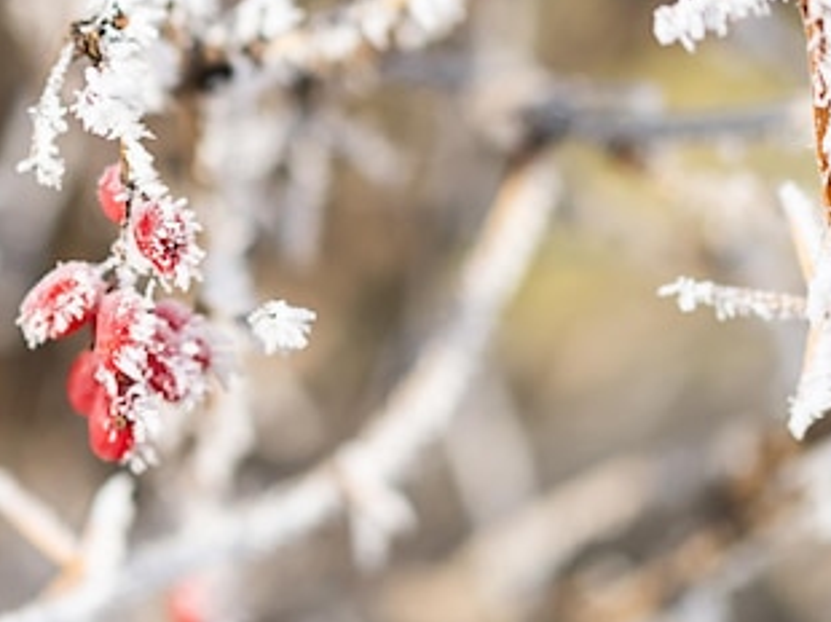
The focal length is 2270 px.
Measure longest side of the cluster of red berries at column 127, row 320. 1.1 in
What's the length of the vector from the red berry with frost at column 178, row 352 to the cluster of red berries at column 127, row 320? 0.3 in
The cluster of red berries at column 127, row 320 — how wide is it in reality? 0.7 in
